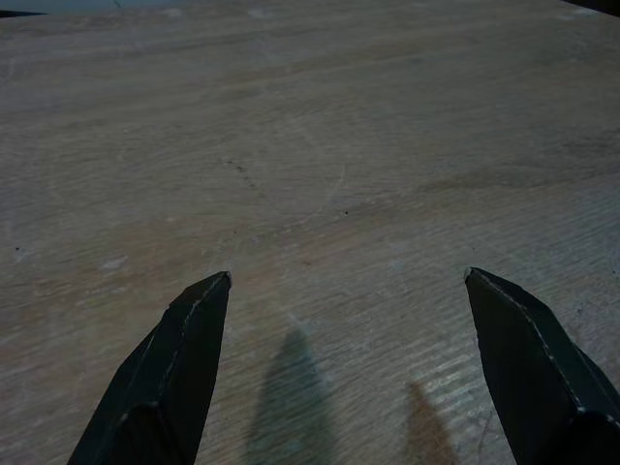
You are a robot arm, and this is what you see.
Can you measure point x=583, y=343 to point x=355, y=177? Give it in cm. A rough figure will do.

13

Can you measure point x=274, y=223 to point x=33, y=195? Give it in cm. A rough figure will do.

13

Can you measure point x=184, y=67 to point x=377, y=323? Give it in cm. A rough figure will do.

28

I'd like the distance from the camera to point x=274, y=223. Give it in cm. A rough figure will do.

19

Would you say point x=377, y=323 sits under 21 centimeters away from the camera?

yes

